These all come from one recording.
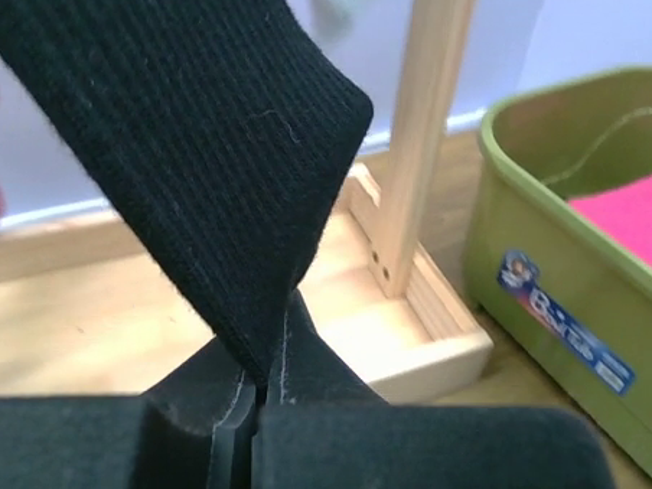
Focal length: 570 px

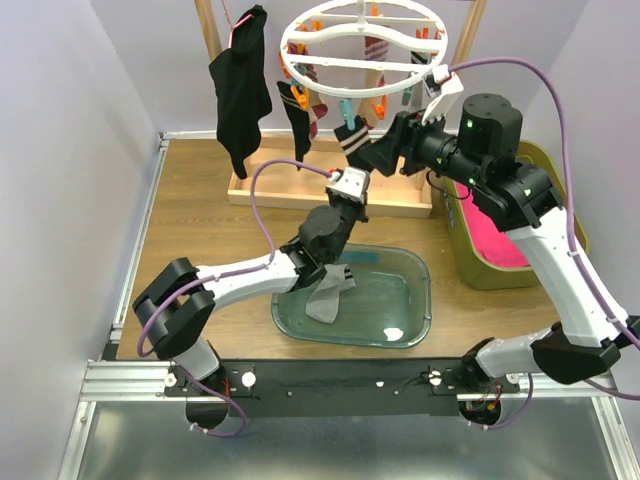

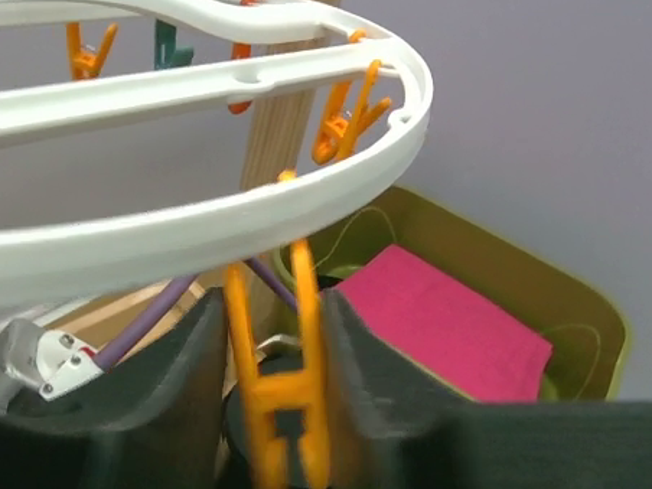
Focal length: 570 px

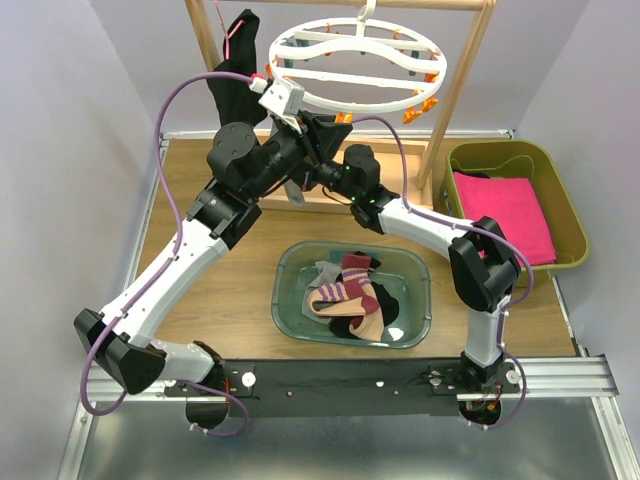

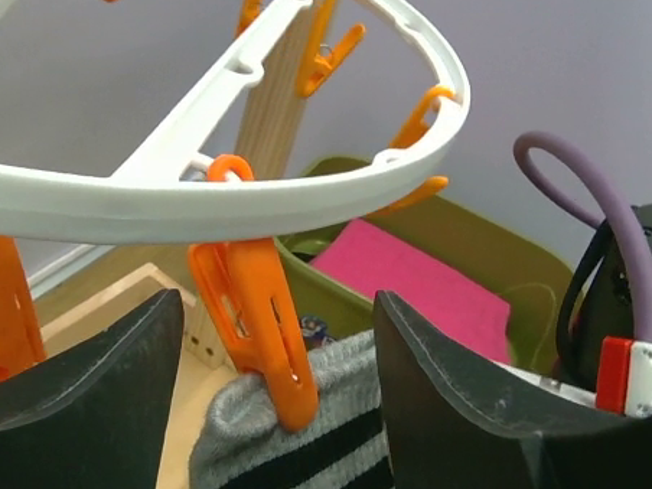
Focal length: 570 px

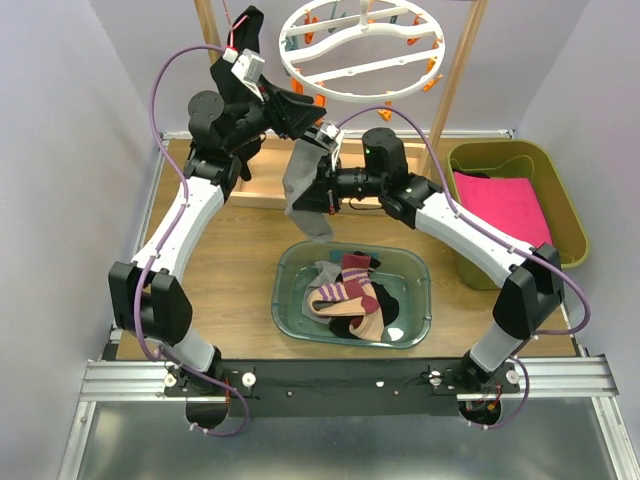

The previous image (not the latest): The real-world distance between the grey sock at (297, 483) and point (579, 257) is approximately 73.1 cm.
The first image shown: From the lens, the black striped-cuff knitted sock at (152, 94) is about 8.1 cm away.
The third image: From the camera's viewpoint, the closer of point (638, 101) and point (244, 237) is point (244, 237).
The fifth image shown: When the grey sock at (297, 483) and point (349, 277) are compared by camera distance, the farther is point (349, 277).
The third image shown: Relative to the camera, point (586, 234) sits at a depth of 73.1 cm.
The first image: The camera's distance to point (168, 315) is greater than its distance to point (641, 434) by 9.8 cm.
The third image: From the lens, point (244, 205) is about 13.2 cm away.
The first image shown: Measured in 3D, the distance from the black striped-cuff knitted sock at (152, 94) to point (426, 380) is 37.6 cm.
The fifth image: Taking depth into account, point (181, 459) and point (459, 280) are 43.1 cm apart.
